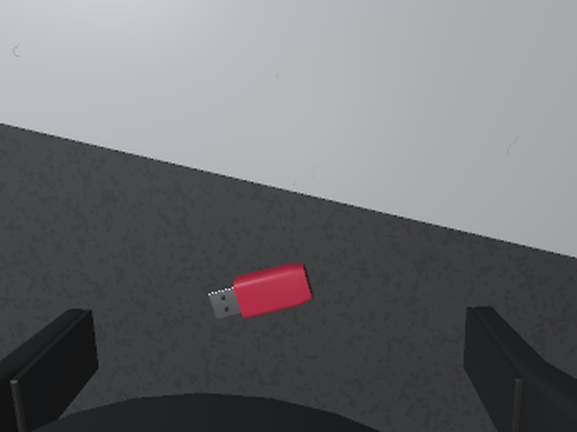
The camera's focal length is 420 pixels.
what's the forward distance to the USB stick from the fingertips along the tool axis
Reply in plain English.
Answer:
The gripper's remaining advance to be level with the USB stick is 6.9 centimeters.
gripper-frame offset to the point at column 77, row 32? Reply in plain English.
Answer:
The fingertips will meet the point at column 77, row 32 after a gripper-frame move of 8.7 centimeters left, 8.1 centimeters up and 8.2 centimeters forward.
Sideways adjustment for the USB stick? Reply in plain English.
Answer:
The lateral offset of the USB stick from the gripper fingertips is 1.3 centimeters left.
